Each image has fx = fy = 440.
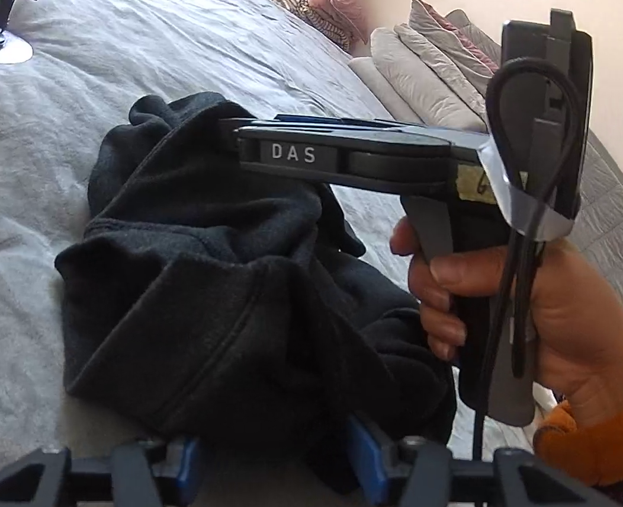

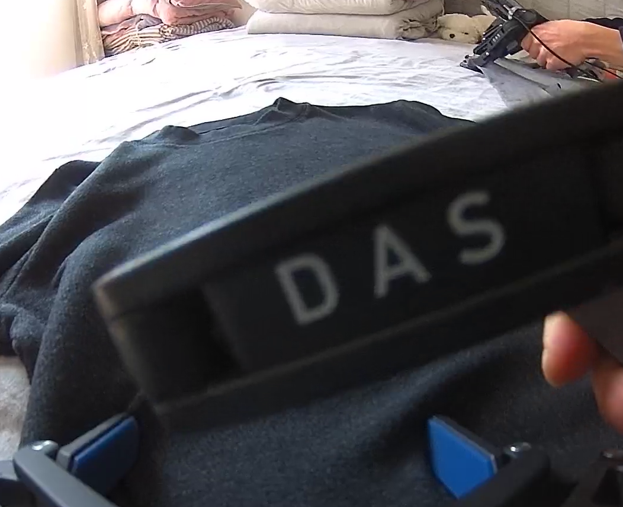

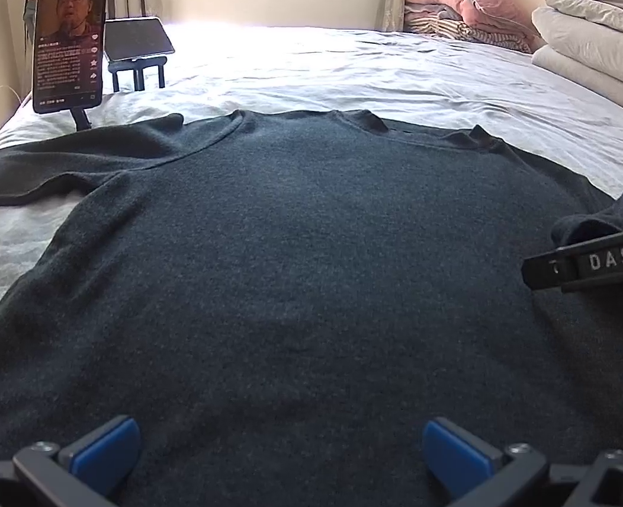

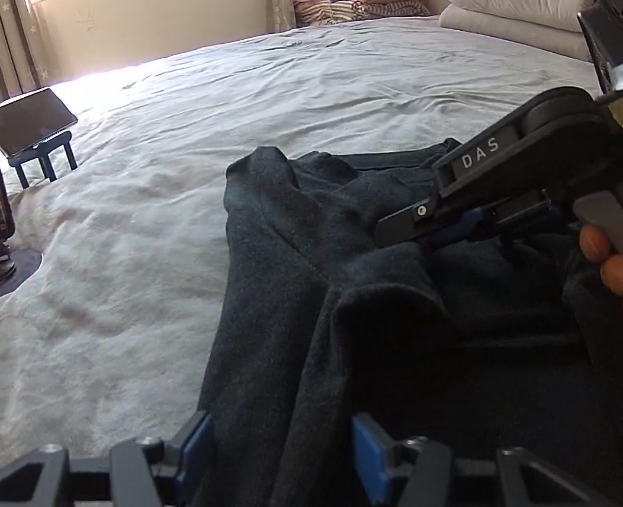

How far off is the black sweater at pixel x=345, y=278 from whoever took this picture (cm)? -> 21.2 cm.
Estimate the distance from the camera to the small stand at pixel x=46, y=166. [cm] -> 47.9 cm.
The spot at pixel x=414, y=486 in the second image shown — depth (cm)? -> 11.4 cm.
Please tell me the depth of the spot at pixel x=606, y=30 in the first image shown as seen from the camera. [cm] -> 162.2 cm.
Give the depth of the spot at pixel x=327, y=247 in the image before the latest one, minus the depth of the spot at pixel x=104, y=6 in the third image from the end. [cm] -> -166.8 cm.
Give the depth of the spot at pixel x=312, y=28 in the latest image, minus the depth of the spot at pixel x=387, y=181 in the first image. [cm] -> 127.0 cm.
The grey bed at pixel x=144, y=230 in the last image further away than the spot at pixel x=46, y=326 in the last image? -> Yes.
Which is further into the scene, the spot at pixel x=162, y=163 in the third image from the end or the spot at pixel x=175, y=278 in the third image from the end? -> The spot at pixel x=162, y=163 in the third image from the end.
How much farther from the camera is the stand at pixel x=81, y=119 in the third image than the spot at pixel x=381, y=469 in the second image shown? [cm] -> 30.5 cm.
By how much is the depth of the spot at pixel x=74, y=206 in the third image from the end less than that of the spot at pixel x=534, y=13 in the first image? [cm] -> 161.4 cm.
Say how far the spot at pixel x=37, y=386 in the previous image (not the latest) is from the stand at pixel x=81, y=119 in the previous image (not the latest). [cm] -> 37.3 cm.
